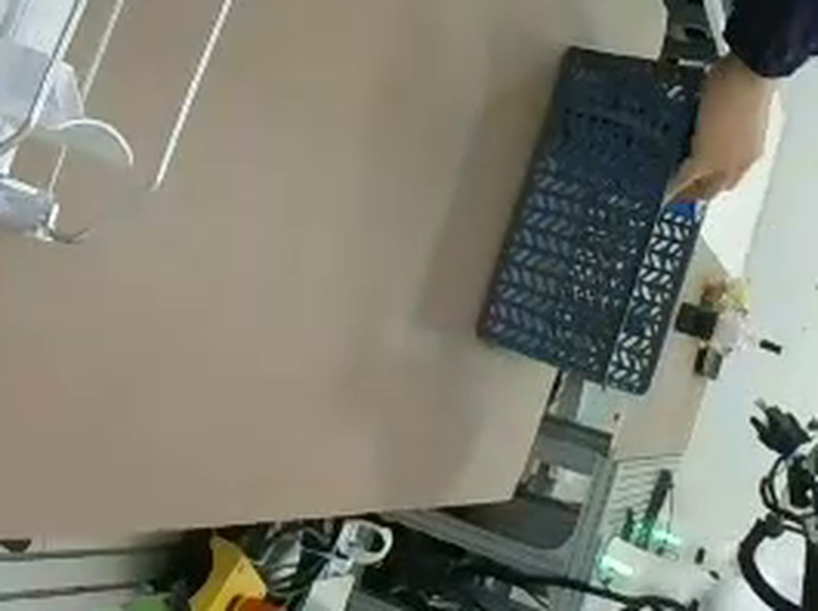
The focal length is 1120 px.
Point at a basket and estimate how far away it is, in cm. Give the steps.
Location: (594, 251)
Opposite edges: (559, 367), (658, 65)
Size in the image = √((658 − 559)² + (367 − 65)²) = 318 px
Physical size ≈ 26.4 cm
Depth = focal length × physical size ÷ size in the image = 1120 × 26.4 ÷ 318 = 93.0 cm
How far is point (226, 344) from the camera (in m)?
0.610
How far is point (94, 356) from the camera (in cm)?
50.6
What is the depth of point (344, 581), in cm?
117.5
